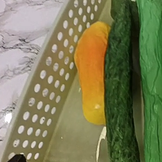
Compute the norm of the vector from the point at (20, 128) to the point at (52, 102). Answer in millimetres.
roughly 54 millimetres
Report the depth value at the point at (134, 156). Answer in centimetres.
15.0 centimetres from the camera.
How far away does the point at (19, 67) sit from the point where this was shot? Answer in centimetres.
The point at (19, 67) sits about 29.8 centimetres away.
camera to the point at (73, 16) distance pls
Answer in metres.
The point at (73, 16) sits about 0.217 metres away.
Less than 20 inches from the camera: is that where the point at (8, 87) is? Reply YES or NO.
YES
